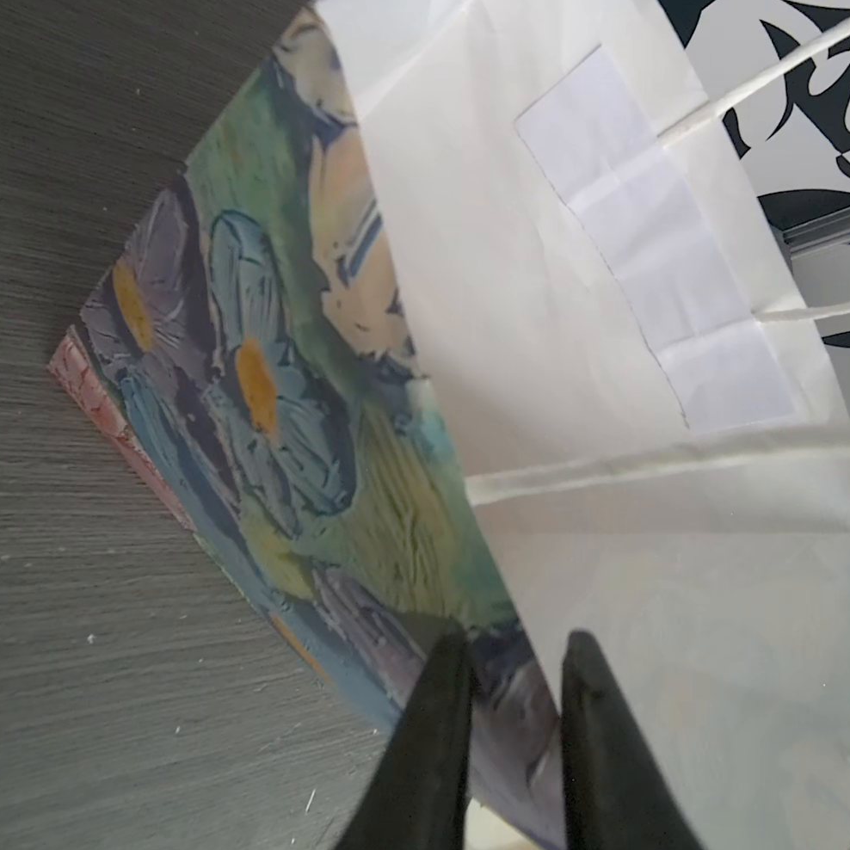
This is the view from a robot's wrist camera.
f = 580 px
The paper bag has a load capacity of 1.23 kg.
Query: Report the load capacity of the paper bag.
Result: The paper bag's load capacity is 1.23 kg.
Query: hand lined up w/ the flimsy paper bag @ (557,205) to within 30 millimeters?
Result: nope
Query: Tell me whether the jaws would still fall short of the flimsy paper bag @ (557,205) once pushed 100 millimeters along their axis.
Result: yep
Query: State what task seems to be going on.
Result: The gripper seems to be grasping or opening the paper bag by its edge.
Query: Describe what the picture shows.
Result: A white-lined paper bag with a colourful painted flower design lies on a dark wood-grain surface, with two dark gripper fingers at its edge and a black-and-white patterned item in the corner.
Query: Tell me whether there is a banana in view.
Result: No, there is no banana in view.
